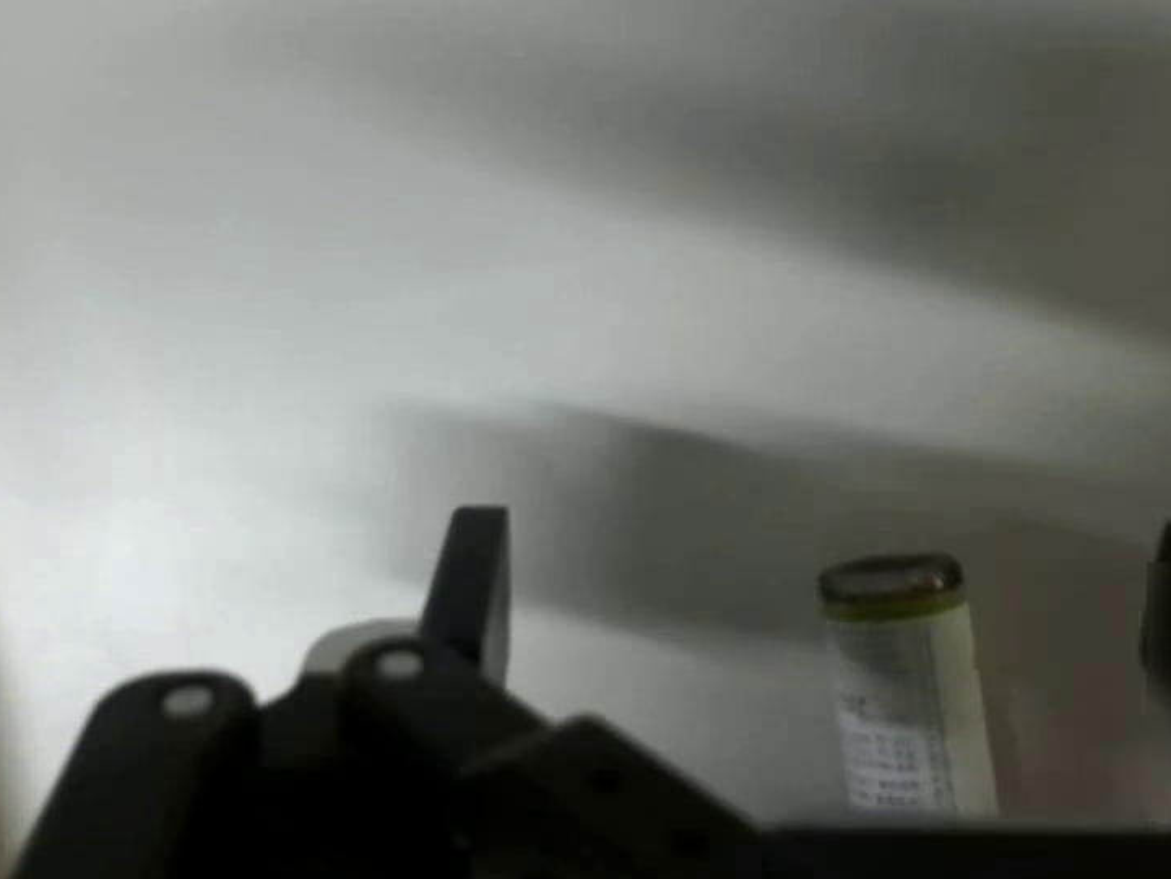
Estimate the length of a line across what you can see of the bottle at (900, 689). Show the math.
Actual span ≈ 2.4 cm
Edge pixels: (833, 699), (979, 679)
Apparent span = sqrt((979 - 833)^2 + (699 - 679)^2) = 147 px
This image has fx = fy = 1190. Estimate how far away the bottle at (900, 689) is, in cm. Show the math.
Depth = focal length * actual span / apparent span = 1190 * 2.4 / 147 = 19.4 cm
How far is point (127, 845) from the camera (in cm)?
8.9
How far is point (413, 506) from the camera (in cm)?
20.9
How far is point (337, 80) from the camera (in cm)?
20.7
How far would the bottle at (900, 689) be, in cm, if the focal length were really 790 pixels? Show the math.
Depth = focal length * actual span / apparent span = 790 * 2.4 / 147 = 12.9 cm
